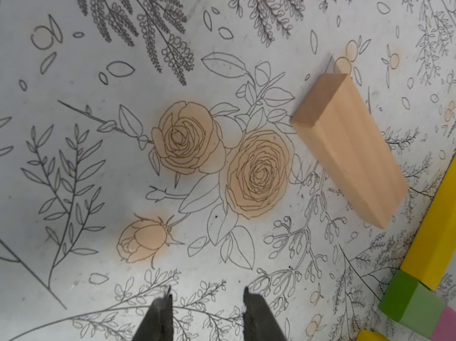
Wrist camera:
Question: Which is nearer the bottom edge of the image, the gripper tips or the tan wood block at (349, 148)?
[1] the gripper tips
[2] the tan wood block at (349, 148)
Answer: 1

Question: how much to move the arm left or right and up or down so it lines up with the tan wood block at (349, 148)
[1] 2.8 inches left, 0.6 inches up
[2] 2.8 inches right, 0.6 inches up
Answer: 2

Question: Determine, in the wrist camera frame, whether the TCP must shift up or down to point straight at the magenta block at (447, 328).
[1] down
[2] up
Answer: 1

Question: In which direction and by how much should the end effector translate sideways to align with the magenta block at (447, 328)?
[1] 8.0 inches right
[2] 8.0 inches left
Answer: 1

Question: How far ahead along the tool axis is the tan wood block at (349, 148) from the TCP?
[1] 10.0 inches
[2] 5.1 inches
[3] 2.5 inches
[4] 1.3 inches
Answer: 3

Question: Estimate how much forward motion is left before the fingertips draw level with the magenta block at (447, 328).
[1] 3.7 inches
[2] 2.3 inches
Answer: 1

